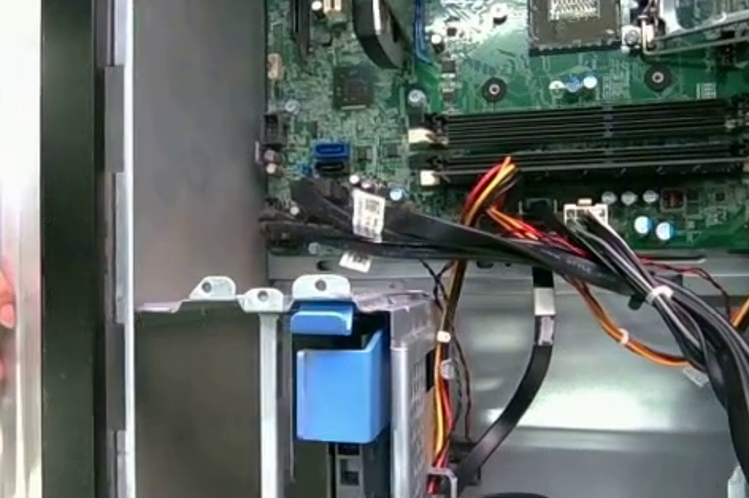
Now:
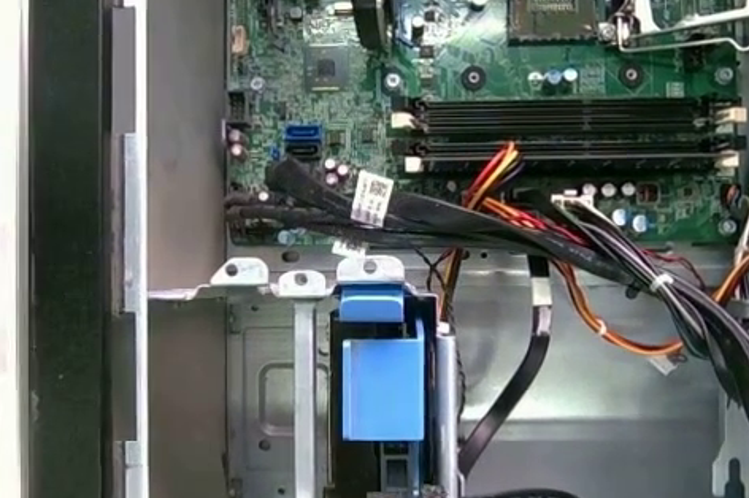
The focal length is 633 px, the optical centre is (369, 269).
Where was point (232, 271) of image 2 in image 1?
[207, 288]
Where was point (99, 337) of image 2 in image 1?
[92, 344]
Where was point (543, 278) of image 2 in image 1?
[546, 288]
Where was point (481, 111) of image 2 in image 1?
[499, 123]
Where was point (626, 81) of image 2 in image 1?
[652, 85]
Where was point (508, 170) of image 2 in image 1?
[503, 184]
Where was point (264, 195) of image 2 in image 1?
[295, 210]
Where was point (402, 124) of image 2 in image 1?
[418, 139]
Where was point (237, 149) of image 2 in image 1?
[271, 168]
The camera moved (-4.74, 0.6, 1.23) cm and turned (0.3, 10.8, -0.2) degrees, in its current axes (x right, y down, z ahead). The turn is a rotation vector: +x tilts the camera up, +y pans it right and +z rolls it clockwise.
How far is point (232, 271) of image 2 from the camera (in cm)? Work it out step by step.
Match in image 1: (207, 288)
Lens distortion: small
With the camera's turn undone = (207, 288) rotated by (-0.3, -10.8, 0.2) degrees = (72, 292)
Shift in x = 72 - 232 = -160 px
Pixels from centre = 72 - 369 = -297 px
Depth = (focal length * move right - pixels from centre * move ahead) / shift = (633 * (-4.74) - (-297) * 1.23) / (-160) = (-3000.42 - (-365.31)) / (-160) = -2635.11 / (-160) = 16.5 cm
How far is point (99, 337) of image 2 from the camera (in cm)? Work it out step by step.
Match in image 1: (92, 344)
Lens distortion: small
With the camera's turn undone = (92, 344) rotated by (-0.3, -10.8, 0.2) degrees = (-66, 355)
Shift in x = -66 - 99 = -165 px
Pixels from centre = -66 - 369 = -435 px
Depth = (focal length * move right - pixels from centre * move ahead) / shift = (633 * (-4.74) - (-435) * 1.23) / (-165) = (-3000.42 - (-535.05)) / (-165) = -2465.37 / (-165) = 14.9 cm
